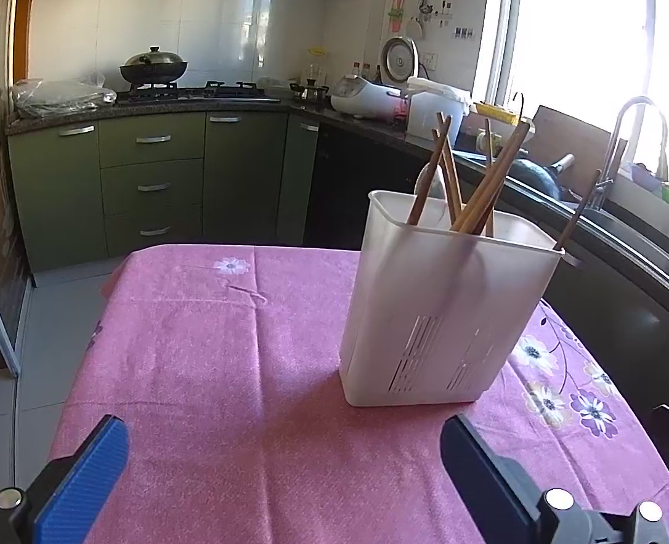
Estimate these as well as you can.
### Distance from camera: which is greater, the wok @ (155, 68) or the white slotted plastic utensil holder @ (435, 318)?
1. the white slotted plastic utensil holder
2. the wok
2

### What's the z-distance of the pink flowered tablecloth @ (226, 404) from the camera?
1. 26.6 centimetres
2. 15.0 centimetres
1

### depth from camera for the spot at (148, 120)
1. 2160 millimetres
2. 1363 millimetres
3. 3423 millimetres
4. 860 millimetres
2

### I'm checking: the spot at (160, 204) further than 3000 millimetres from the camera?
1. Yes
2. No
2

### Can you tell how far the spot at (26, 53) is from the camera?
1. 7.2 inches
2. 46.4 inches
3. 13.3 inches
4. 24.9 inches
2

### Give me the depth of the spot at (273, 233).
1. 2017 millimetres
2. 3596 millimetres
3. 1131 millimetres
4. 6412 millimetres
1

